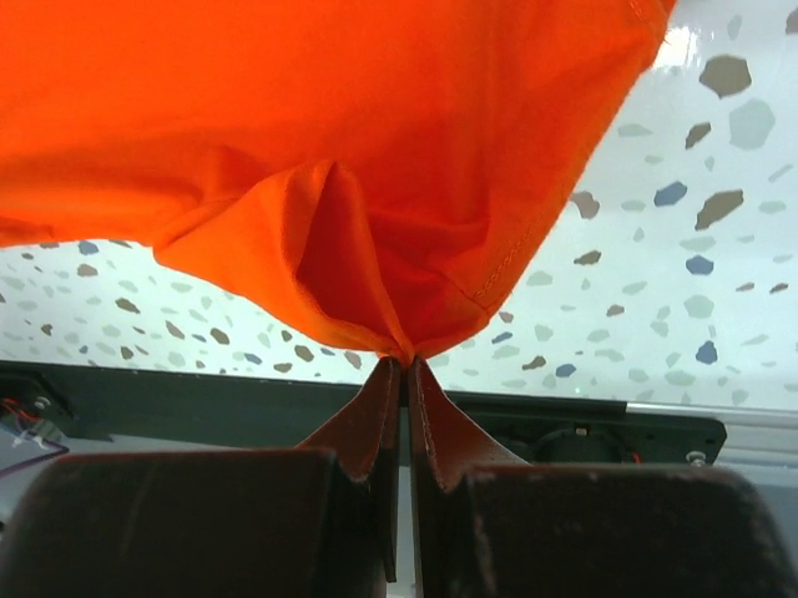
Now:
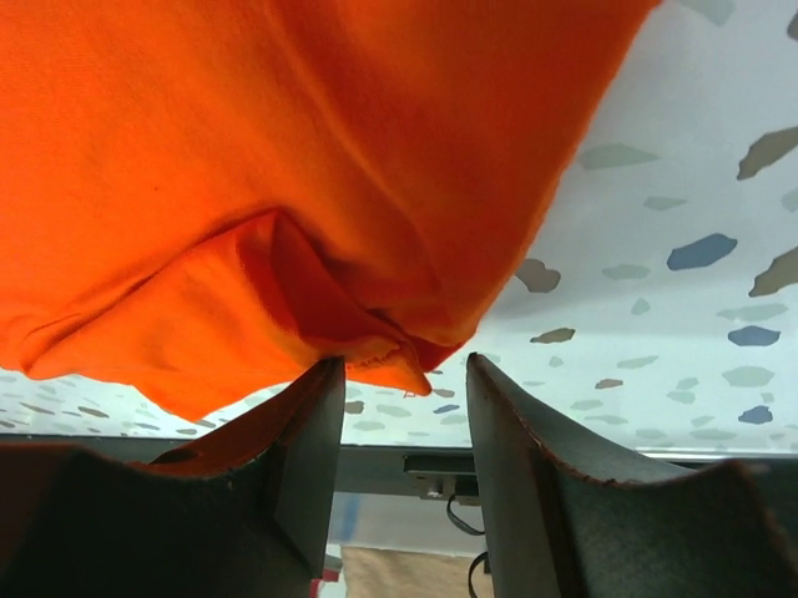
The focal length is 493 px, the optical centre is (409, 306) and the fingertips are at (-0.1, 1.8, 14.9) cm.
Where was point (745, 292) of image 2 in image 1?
[692, 225]
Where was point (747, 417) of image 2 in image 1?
[701, 356]
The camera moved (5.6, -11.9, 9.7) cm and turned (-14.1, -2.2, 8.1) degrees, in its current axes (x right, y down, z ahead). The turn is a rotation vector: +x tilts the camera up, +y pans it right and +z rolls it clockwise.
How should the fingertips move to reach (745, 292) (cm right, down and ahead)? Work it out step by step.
Match in image 1: (692, 225)
Lens distortion: small
Without the rotation = (692, 225) rotated by (14.1, 2.2, -8.1) degrees = (719, 42)
Disparity in y = 42 - 292 = -250 px
Pixels from centre = 42 - 306 = -264 px
Depth = (focal length * move down - pixels from centre * move ahead) / disparity = (493 * (-11.9) - (-264) * 9.7) / (-250) = (-5866.7 - (-2560.8)) / (-250) = -3305.9 / (-250) = 13.2 cm
Right of the camera = (x - centre x) * depth / focal length = (745 - 409) * 13.2 / 493 = 9.0 cm
Down from the camera = (y - centre y) * depth / focal length = (292 - 306) * 13.2 / 493 = -0.4 cm
Offset = (right, down, depth) - fingertips = (9.0, -0.4, 13.2) - (-0.1, 1.8, 14.9) = (9.1, -2.2, -1.7) cm
Is that point where the fingertips would close? no
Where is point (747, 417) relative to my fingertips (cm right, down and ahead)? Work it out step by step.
Match in image 1: (701, 356)
Lens distortion: small
Without the rotation = (701, 356) rotated by (14.1, 2.2, -8.1) degrees = (728, 189)
Disparity in y = 189 - 417 = -228 px
Pixels from centre = 189 - 306 = -117 px
Depth = (focal length * move down - pixels from centre * move ahead) / disparity = (493 * (-11.9) - (-117) * 9.7) / (-228) = (-5866.7 - (-1134.9)) / (-228) = -4731.8 / (-228) = 20.8 cm
Right of the camera ≈ 14.5 cm
Down from the camera ≈ 4.8 cm
Offset = (right, down, depth) - fingertips = (14.5, 4.8, 20.8) - (-0.1, 1.8, 14.9) = (14.6, 3.0, 5.9) cm
Is that point where the fingertips would close? no
